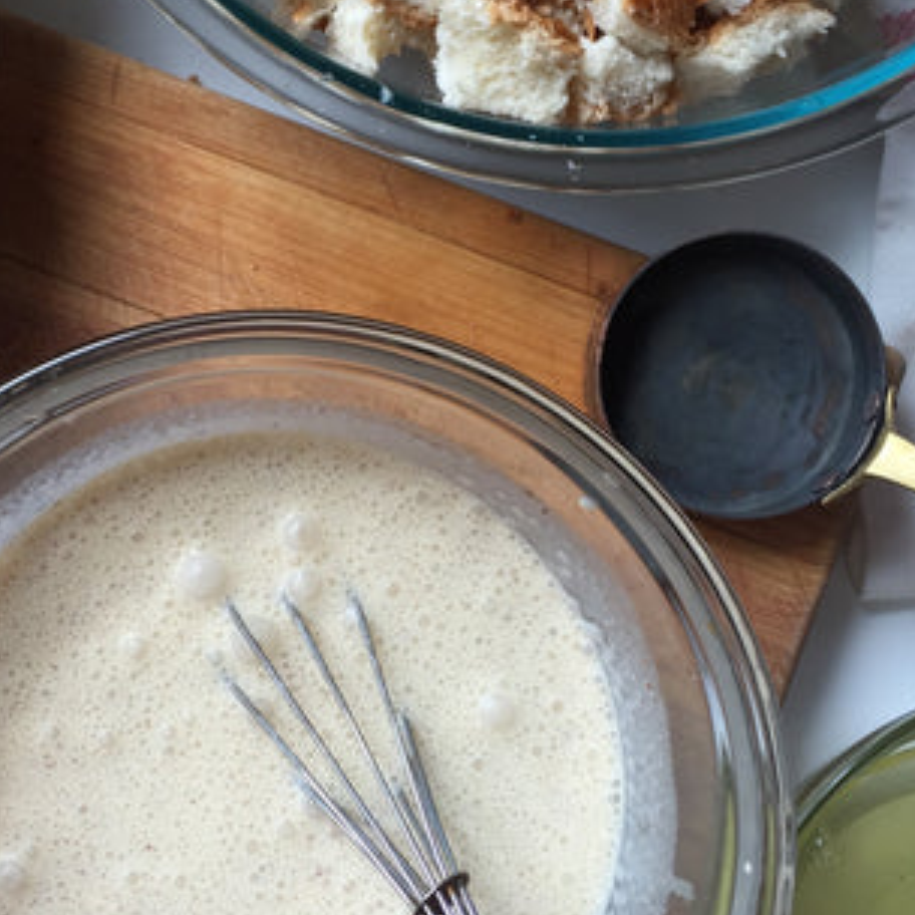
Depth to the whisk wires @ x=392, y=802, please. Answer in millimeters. Its depth is about 599 mm.
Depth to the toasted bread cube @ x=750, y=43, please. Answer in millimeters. Its depth is about 592 mm.
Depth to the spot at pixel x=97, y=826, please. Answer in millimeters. Its depth is about 603 mm.
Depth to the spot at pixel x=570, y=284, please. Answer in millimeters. Its depth is about 640 mm.
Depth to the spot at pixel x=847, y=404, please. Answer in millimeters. Its depth is about 635 mm.
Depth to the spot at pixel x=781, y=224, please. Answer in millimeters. Its depth is about 656 mm.
